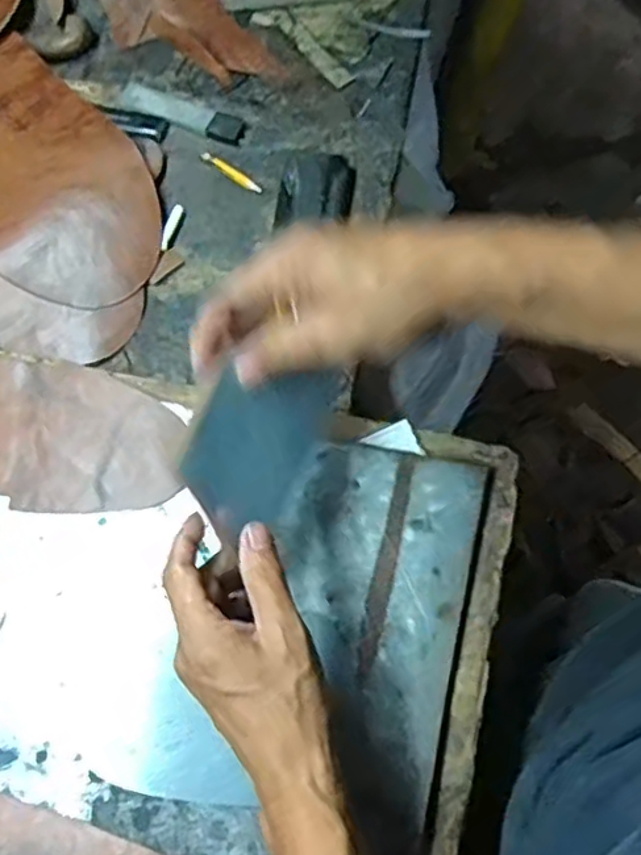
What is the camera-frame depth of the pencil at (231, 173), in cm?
61.9
